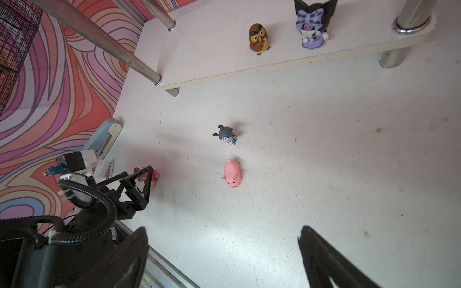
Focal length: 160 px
Query: fingers -> the brown figurine near <258, 35>: lateral, vertical, depth?
Result: right: 0.055 m, up: 0.118 m, forward: 0.244 m
Query: Tell me how far the end effector's fingertips are from the grey figurine near <226, 135>.
Result: 0.237 m
Query: how far r the fingers from the pink pig
Result: 0.214 m
